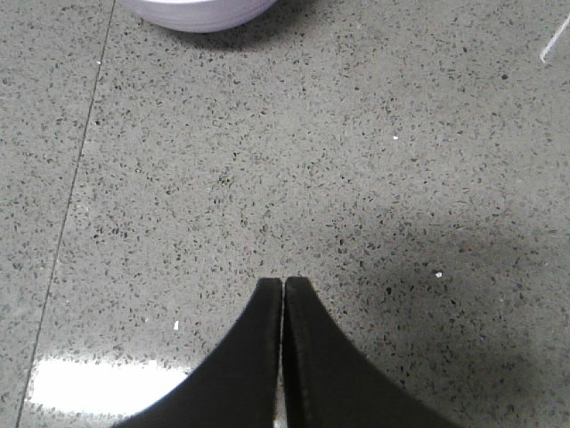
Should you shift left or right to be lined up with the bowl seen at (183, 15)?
Left, that's it.

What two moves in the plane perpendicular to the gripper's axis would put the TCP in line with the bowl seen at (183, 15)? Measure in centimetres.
You'd move 5 centimetres to the left and 8 centimetres up.

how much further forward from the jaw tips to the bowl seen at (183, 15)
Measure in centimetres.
Looks like 14 centimetres.

